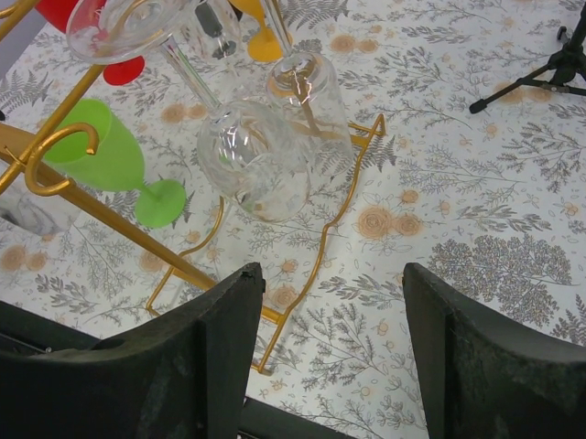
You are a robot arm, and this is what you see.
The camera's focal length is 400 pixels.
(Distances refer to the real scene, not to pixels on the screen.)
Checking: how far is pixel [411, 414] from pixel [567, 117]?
419mm
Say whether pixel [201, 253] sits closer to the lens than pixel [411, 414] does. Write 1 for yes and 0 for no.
0
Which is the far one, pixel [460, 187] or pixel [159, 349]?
pixel [460, 187]
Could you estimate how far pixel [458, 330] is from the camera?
82mm
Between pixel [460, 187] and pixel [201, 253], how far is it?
338mm
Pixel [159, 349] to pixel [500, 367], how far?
58mm
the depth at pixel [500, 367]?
60mm
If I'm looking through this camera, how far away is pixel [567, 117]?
480mm
